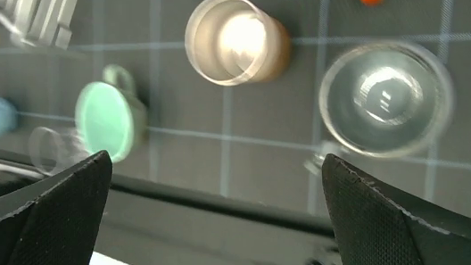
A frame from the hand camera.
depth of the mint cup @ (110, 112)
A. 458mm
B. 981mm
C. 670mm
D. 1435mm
A
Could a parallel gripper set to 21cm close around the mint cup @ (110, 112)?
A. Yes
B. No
A
